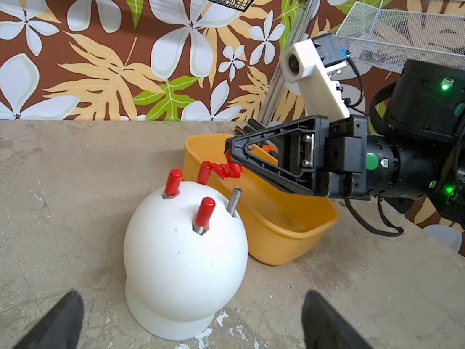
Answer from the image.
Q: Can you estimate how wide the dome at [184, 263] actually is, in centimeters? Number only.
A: 10.5
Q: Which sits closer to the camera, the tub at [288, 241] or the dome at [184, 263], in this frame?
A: dome
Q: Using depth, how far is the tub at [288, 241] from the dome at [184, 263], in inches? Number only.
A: 6.7
